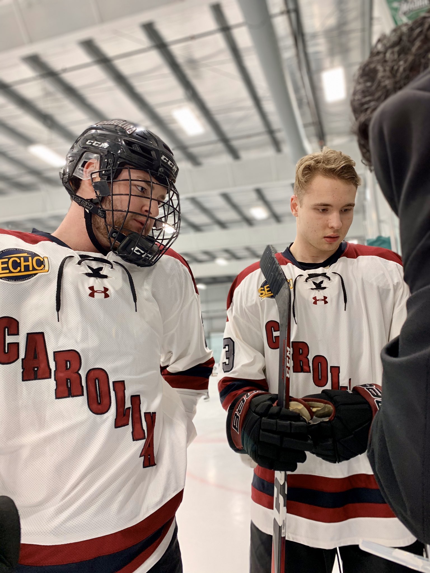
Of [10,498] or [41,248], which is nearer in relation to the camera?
[10,498]

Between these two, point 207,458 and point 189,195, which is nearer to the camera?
point 207,458

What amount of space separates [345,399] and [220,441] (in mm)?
3746

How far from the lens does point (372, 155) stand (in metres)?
0.44

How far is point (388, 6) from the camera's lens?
153cm

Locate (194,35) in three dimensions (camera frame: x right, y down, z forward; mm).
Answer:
(-214, -2685, 4359)

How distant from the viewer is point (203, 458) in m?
3.97

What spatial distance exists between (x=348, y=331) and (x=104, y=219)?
31.8 inches

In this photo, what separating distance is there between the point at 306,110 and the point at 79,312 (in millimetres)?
6186

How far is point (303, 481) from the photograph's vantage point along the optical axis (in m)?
1.22

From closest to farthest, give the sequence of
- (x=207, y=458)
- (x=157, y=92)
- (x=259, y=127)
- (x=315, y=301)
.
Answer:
(x=315, y=301), (x=207, y=458), (x=157, y=92), (x=259, y=127)

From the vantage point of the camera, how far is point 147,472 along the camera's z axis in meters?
1.03

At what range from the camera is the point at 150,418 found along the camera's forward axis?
1.06 meters

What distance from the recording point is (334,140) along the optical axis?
23.5 ft

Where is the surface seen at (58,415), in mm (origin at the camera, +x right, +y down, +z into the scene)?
(-355, 293, 922)

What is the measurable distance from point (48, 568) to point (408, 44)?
1.11m

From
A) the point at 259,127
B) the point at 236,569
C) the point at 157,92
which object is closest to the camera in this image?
the point at 236,569

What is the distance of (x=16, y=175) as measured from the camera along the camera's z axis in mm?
7672

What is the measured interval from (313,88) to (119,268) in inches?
211

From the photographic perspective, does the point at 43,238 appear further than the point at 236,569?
No

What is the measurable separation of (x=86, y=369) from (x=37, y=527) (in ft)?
1.11

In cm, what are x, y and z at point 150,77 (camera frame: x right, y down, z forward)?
(-79, -257, 503)

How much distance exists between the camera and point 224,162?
7109 mm
